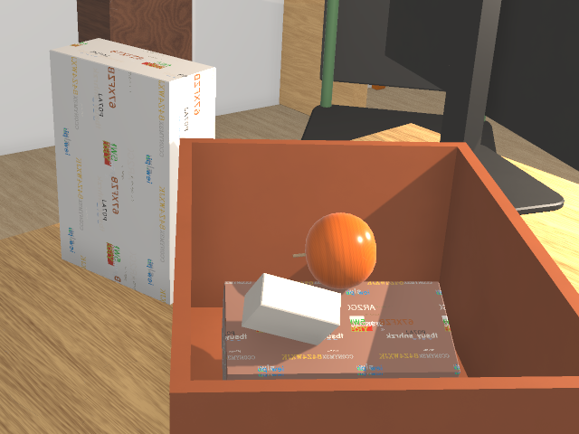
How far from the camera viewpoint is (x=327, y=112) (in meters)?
2.28

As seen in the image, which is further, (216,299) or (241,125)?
(241,125)

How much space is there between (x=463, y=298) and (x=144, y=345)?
0.936 feet

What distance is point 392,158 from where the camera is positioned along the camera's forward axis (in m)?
0.84

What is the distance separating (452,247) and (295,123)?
9.079 feet

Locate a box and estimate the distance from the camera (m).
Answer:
(291, 309), 0.664 m

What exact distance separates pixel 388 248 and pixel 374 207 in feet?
0.15

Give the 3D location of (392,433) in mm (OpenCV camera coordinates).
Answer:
(56, 118, 509)

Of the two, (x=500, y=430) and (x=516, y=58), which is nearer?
(x=500, y=430)

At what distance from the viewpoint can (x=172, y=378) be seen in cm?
49.6

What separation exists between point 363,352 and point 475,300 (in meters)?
0.13

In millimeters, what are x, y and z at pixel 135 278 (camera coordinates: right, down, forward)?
(-150, 60, 911)

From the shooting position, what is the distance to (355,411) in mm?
500

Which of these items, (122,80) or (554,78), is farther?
(554,78)

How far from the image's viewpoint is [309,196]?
850 millimetres

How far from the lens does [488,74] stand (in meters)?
1.13

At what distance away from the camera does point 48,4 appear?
3048mm

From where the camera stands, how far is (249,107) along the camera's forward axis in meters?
3.71
